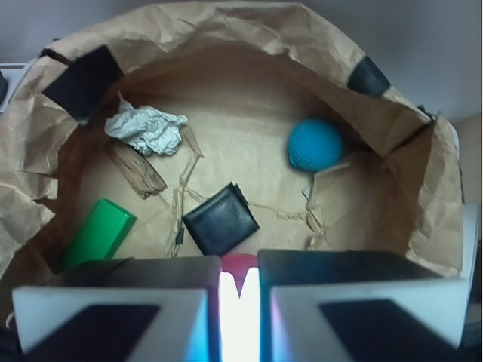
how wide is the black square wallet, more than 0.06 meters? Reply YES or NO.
NO
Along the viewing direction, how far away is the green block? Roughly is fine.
Maybe 0.18 meters.
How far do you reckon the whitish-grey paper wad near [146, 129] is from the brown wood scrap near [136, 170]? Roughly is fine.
Best guess: 0.03 meters.
